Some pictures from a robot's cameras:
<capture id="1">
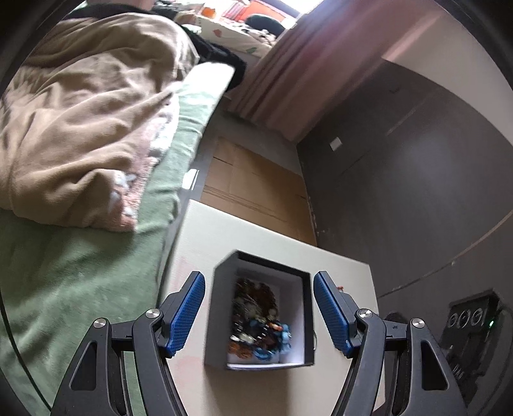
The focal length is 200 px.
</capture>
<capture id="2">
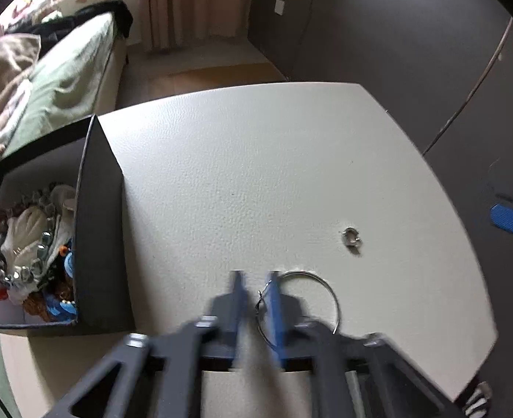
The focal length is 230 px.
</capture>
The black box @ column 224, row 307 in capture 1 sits 16.4 cm from the camera.
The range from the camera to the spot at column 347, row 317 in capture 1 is 7.5 cm.
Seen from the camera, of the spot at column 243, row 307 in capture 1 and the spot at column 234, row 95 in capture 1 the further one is the spot at column 234, row 95 in capture 1.
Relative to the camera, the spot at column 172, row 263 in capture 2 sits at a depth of 12.5 cm.
